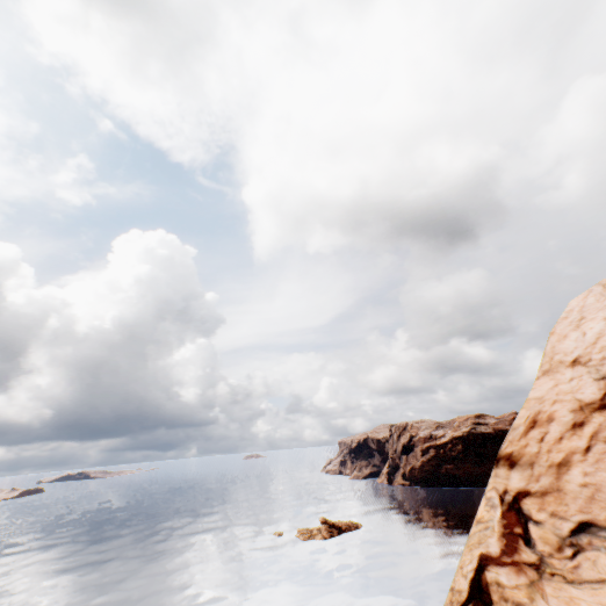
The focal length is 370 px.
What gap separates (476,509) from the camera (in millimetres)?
60062

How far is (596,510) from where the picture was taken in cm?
2819

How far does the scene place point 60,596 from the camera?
39.3 m

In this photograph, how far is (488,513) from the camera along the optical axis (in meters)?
31.9

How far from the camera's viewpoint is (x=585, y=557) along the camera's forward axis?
26.9 metres

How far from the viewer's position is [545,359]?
39270mm

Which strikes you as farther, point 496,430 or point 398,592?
point 496,430

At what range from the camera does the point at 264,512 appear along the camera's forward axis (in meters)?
73.6

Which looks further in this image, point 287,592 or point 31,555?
point 31,555

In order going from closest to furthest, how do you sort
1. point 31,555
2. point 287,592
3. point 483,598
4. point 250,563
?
point 483,598
point 287,592
point 250,563
point 31,555

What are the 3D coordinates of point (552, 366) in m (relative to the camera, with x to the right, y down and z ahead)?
(26.01, 6.77, 37.77)

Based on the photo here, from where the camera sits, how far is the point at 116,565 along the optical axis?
47956mm

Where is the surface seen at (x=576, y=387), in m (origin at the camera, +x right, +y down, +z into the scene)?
(26.01, 8.15, 34.24)

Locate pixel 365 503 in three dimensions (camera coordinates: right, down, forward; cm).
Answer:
(1283, 4140, 7350)

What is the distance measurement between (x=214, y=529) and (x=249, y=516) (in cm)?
1045

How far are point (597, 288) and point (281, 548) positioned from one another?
49765mm

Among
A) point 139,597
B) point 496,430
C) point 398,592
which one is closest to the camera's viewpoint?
point 398,592

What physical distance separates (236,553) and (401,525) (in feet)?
81.3

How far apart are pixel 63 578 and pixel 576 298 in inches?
2730

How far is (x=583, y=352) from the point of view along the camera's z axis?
35468 millimetres

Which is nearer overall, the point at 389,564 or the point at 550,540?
the point at 550,540

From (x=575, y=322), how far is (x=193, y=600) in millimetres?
47573

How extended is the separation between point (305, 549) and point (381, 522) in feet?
51.8
